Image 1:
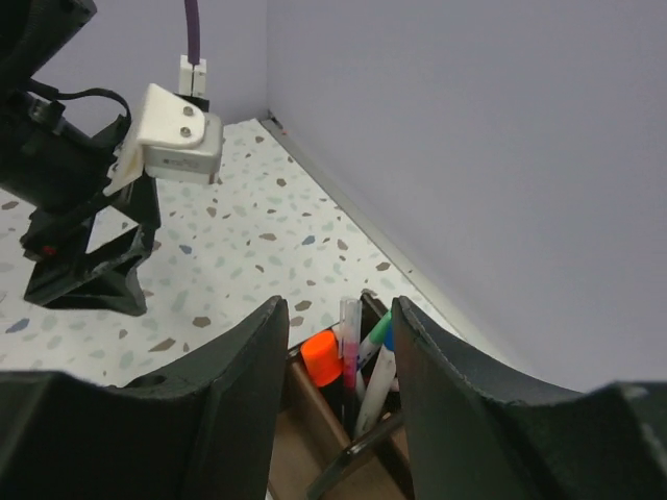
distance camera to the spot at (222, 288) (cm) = 48
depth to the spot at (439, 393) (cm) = 8
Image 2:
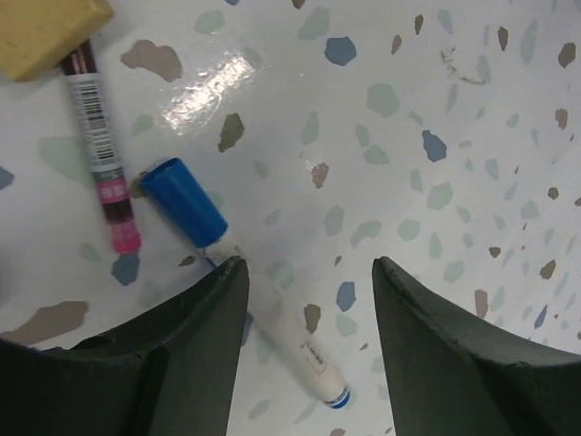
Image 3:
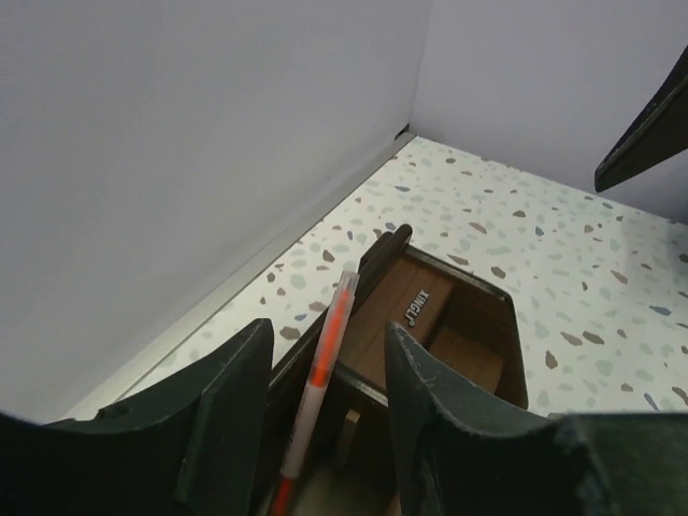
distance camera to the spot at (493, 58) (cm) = 63
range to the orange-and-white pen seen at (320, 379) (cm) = 19
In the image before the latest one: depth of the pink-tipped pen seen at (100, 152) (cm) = 13
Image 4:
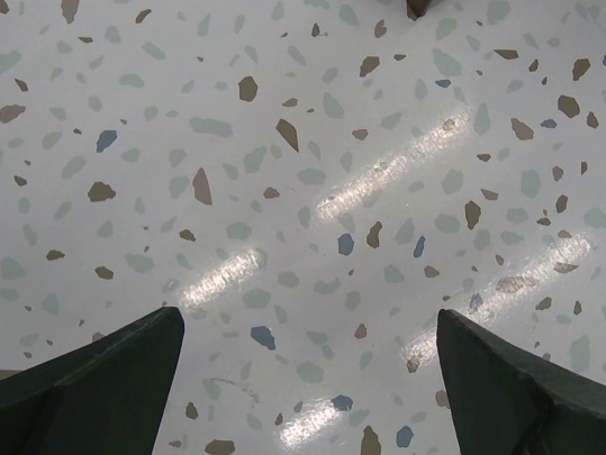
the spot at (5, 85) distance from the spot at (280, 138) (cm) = 21
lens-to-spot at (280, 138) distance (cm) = 33
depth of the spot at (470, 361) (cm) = 11
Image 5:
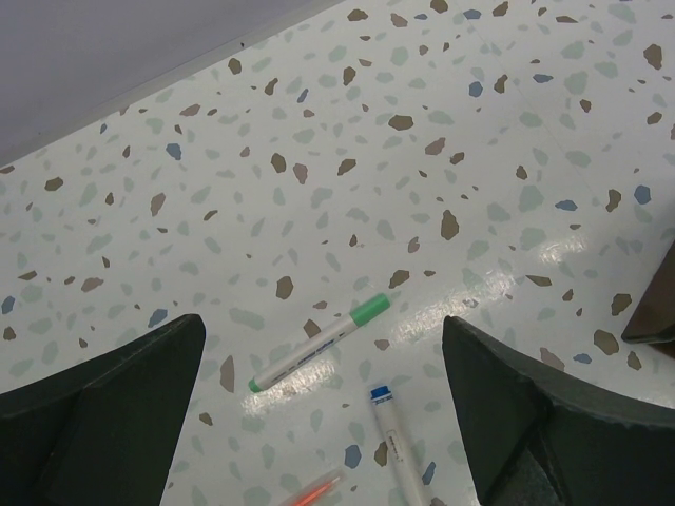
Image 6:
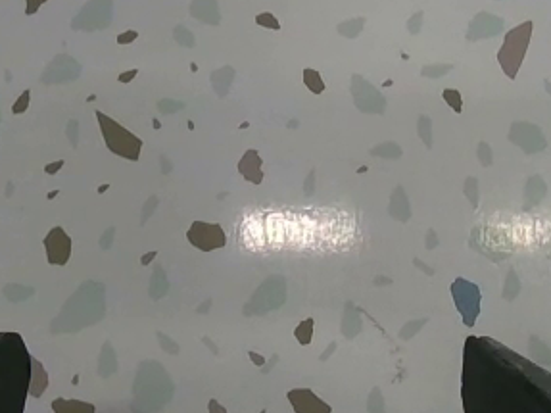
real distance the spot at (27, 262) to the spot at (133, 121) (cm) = 9
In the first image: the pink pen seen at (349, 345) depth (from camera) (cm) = 28
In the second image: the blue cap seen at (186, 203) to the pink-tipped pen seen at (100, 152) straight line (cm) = 3
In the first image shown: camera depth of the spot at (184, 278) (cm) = 48
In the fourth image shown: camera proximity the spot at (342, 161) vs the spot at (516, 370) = spot at (516, 370)
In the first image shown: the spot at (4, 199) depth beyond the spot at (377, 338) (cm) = 24
